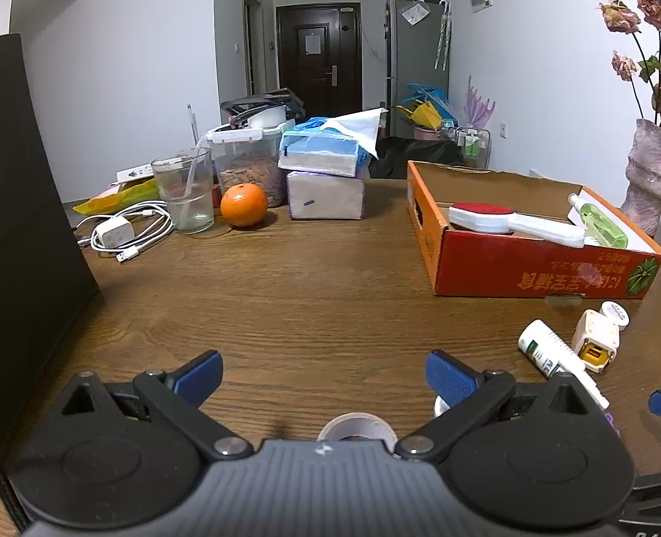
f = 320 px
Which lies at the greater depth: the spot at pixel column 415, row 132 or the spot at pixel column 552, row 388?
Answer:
the spot at pixel column 415, row 132
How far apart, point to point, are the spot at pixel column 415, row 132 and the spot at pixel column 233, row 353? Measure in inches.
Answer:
111 inches
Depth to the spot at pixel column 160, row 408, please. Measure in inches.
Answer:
3 inches
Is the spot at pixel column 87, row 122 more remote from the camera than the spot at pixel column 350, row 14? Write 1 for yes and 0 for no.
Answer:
0
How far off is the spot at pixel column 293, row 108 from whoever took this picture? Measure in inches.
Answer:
17 inches
